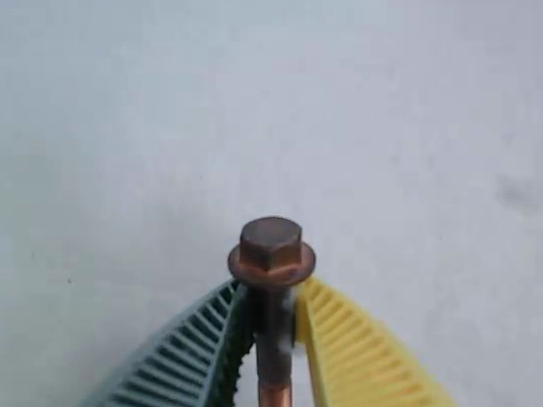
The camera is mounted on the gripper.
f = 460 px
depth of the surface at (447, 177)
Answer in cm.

20.1 centimeters

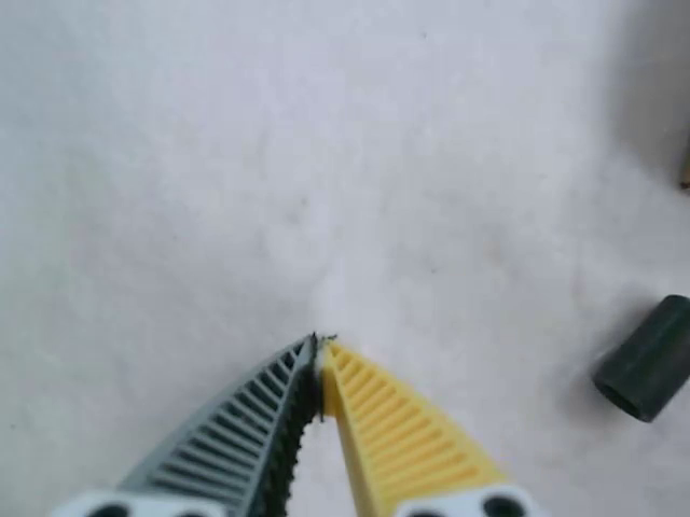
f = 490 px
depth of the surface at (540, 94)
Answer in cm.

15.7 centimeters

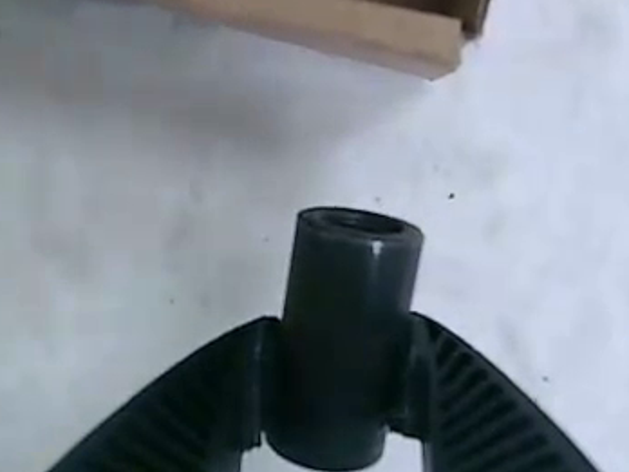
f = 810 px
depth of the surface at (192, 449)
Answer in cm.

10.1 centimeters

